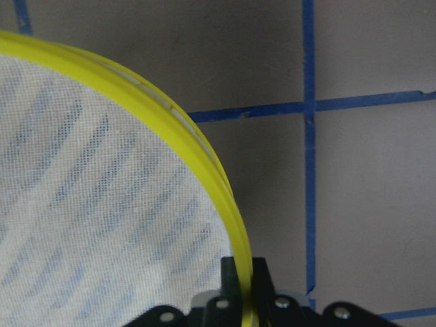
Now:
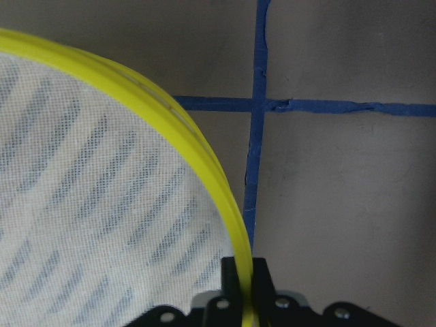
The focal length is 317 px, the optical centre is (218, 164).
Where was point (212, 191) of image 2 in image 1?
moved
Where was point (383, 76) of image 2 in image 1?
hidden
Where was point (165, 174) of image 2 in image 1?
moved
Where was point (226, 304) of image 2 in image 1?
on the gripper
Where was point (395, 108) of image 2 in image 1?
hidden
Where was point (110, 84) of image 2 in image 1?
moved
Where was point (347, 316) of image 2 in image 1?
on the gripper
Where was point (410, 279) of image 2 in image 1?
hidden
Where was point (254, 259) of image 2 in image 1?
on the gripper
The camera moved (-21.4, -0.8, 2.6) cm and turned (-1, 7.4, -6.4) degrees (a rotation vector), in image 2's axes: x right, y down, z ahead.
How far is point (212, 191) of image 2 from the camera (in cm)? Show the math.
Match in image 1: it moved, so can't triangulate
Depth by eye ≈ 12.4 cm
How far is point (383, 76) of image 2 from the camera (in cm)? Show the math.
Match in image 1: hidden, so can't triangulate
Depth by eye ≈ 23.9 cm
